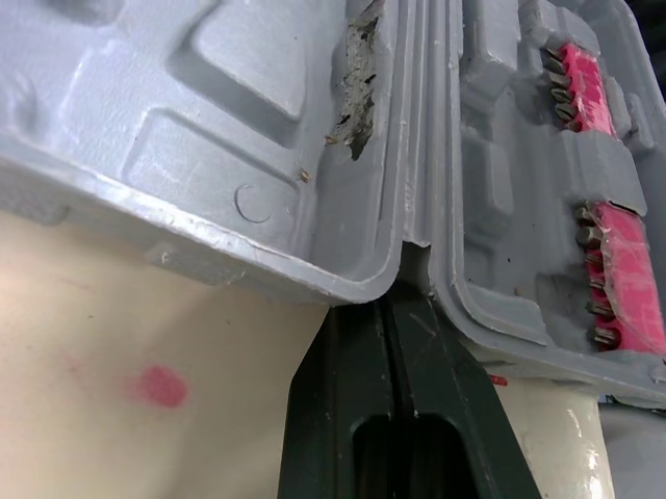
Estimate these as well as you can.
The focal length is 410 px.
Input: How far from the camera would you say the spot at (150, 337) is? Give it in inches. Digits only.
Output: 3.3
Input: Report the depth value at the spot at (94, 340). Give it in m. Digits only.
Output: 0.079
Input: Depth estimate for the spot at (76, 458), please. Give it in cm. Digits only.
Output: 7.6
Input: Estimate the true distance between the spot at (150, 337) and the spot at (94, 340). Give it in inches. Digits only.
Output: 0.4
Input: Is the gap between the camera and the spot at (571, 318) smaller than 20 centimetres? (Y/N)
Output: Y
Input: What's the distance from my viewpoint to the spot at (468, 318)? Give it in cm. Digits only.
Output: 8.1
